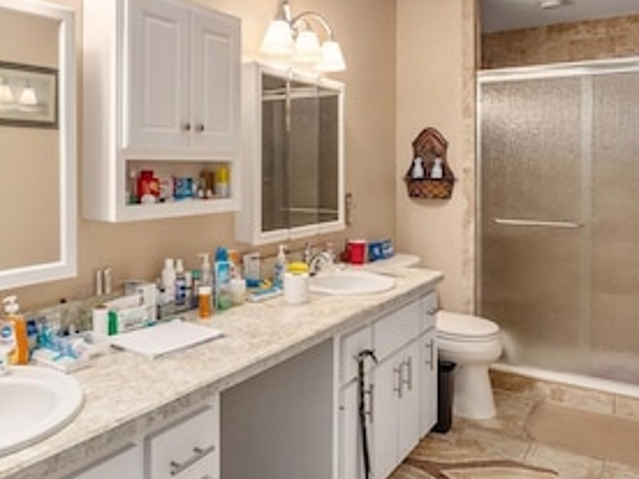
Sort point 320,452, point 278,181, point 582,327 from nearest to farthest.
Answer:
point 320,452 → point 278,181 → point 582,327

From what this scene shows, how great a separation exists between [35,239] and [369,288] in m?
1.41

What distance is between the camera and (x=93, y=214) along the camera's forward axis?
1754 millimetres

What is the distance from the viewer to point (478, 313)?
12.3 ft

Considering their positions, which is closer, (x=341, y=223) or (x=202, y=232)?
(x=202, y=232)

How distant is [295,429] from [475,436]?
1323 millimetres

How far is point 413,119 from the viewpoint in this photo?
3.69m

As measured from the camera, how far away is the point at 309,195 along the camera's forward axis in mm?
2785

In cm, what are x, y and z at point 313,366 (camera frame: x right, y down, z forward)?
(-3, 43, 211)

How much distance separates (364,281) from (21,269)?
1497mm

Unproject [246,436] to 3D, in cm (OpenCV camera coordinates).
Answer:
(-29, 73, 232)

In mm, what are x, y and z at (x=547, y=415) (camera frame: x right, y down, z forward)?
(1228, 934, 3453)

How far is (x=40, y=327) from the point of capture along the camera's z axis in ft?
5.29

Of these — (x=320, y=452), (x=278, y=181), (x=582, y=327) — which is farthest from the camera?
(x=582, y=327)

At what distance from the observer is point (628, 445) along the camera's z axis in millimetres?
3133

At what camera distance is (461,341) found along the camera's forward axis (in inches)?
124

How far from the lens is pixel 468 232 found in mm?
3578

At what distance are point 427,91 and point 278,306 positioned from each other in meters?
1.99

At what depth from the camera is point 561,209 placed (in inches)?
141

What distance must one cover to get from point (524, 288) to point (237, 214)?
2.09 meters

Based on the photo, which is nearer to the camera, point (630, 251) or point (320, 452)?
point (320, 452)

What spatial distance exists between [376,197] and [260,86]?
4.41ft

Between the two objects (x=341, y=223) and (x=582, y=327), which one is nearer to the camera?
(x=341, y=223)
